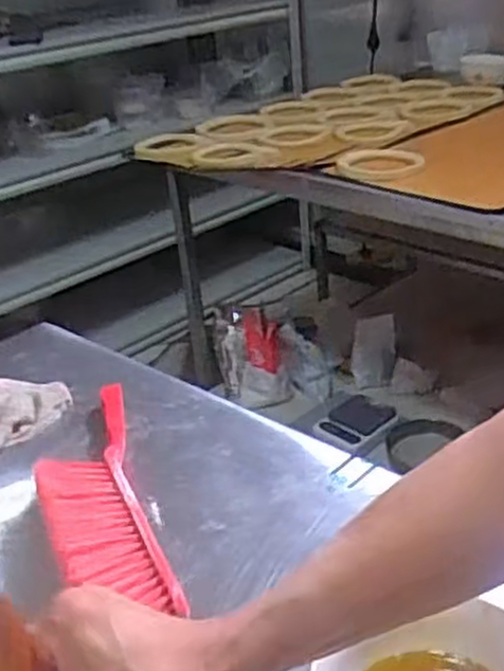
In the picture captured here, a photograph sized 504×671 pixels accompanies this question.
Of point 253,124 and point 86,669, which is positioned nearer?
point 86,669

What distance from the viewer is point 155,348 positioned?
2.805 meters

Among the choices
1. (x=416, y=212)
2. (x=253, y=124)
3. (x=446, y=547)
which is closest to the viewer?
(x=446, y=547)

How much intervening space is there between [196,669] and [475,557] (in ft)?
0.477

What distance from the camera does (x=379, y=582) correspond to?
1.255 ft

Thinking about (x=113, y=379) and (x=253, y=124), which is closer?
(x=113, y=379)

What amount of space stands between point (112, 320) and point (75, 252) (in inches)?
12.04

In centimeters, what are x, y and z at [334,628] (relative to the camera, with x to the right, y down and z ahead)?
(4.0, 14.4, 38.3)

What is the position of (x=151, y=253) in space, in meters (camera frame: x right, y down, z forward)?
(-0.340, -0.280, 2.799)

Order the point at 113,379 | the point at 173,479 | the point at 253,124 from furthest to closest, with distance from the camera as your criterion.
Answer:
1. the point at 253,124
2. the point at 113,379
3. the point at 173,479

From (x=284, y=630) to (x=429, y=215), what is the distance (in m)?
1.125

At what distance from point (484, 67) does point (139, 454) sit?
1927mm

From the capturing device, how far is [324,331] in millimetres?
2209

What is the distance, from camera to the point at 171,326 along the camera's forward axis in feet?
9.620

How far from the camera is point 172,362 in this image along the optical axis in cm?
277.7

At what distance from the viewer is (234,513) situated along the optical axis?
73.9cm

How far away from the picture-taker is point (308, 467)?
0.792m

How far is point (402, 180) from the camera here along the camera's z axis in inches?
63.85

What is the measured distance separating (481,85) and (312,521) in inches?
73.39

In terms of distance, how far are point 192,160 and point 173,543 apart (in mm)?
1209

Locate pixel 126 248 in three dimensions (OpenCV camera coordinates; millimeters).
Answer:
(-415, -290, 2726)

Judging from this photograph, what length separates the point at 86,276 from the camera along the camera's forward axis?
2708 mm
